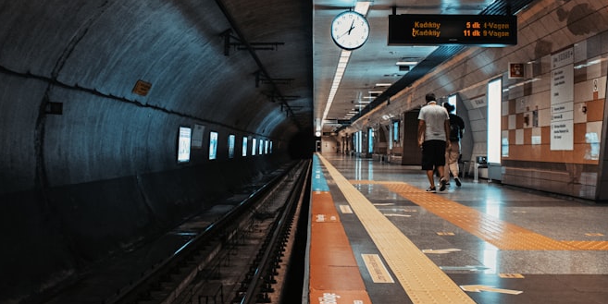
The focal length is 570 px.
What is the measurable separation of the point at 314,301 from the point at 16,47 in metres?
3.78

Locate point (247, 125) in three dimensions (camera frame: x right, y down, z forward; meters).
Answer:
(-2.33, -1.11, 23.48)

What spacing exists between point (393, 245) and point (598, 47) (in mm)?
6648

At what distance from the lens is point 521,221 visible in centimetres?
726

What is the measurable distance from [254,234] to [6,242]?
17.8ft

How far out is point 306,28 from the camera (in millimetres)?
13301

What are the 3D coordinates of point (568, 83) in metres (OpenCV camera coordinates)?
(5.05, -1.31, 10.85)

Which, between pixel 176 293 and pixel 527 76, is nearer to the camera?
pixel 176 293

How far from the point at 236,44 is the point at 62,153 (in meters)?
5.14

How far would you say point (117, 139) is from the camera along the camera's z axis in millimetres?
8902

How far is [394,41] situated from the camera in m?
10.2

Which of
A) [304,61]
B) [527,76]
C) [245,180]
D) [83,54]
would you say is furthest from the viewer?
[245,180]

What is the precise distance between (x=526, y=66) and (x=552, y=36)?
5.50 feet

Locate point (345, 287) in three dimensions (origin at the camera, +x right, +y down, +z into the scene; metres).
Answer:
(0.27, 0.89, 3.74)

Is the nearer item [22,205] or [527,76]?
[22,205]

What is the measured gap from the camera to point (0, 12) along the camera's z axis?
4786 mm

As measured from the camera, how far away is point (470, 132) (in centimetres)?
1892

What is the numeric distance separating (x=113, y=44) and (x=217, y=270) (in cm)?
317

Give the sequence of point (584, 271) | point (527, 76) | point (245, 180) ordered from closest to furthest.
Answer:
point (584, 271) < point (527, 76) < point (245, 180)

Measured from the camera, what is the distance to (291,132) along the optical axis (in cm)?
5282

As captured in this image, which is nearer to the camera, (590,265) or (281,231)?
(590,265)

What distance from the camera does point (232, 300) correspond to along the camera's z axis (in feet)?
18.3

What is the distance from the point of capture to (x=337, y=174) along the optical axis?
19.6 meters
